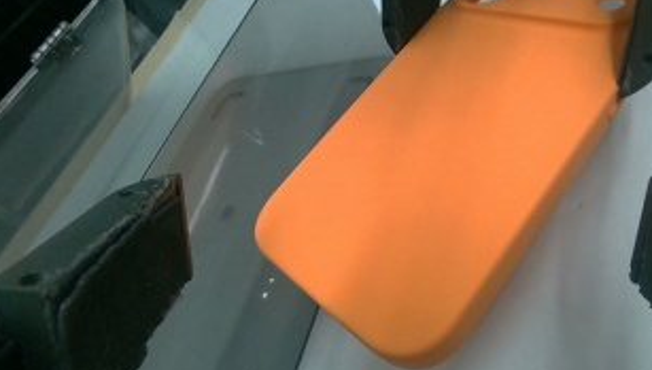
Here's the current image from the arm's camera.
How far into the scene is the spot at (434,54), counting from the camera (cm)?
15.1 centimetres

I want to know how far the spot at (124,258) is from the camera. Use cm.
7.3 centimetres

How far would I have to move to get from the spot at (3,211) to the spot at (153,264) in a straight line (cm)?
23.4 centimetres

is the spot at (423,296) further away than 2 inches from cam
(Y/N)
Y

